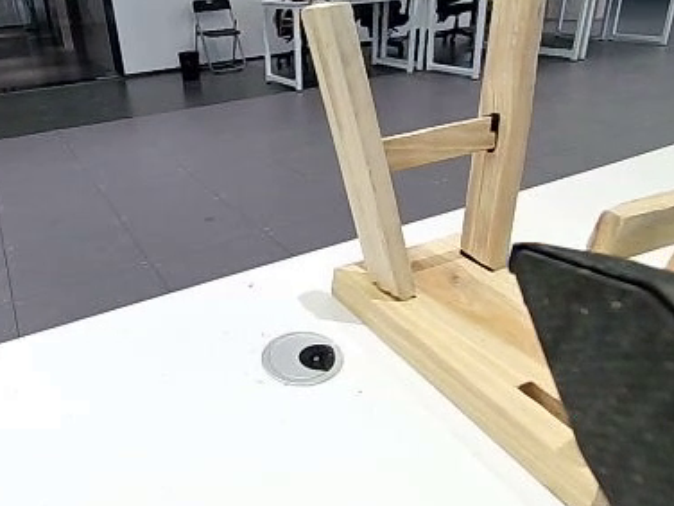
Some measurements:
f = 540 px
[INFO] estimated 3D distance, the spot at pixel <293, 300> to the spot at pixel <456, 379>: 17.5 centimeters
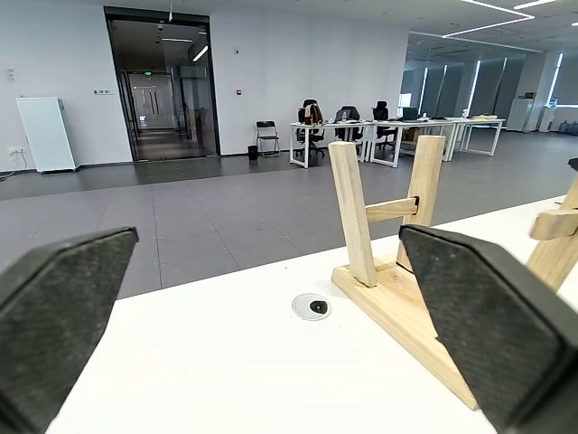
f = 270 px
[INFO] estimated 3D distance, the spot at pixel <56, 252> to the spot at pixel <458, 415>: 34.4 centimeters
